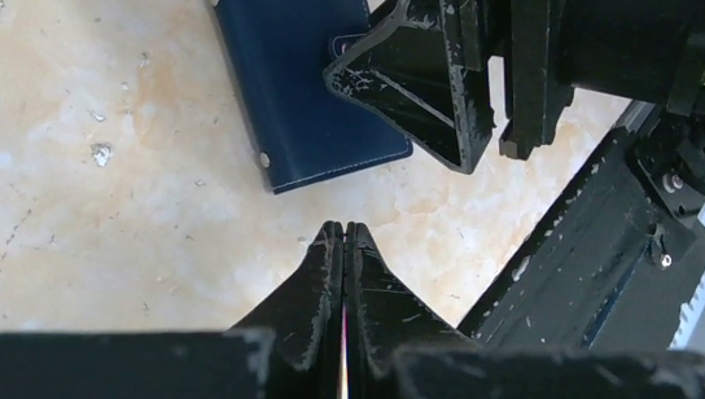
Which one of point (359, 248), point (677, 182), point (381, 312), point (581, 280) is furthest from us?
point (677, 182)

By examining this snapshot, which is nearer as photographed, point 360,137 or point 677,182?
point 360,137

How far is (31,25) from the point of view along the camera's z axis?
0.671 feet

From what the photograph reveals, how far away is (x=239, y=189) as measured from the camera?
236 millimetres

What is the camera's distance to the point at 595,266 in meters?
0.34

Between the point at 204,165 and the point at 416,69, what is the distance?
9.5 cm

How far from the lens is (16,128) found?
0.648 feet

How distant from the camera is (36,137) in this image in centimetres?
20.1

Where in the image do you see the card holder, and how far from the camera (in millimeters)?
(300, 68), 243 millimeters

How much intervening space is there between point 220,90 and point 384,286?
16.4cm

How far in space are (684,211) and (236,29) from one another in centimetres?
32.2

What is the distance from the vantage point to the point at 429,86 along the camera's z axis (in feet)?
0.67

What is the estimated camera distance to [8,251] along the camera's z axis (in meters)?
0.19

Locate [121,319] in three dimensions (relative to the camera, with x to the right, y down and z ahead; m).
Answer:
(-0.085, 0.044, 0.207)

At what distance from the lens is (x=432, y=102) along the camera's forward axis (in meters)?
0.21

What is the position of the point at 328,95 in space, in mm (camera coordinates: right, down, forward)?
(-11, -47, 248)

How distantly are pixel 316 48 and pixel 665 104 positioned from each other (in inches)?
5.69

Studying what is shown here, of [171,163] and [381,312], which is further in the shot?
[171,163]
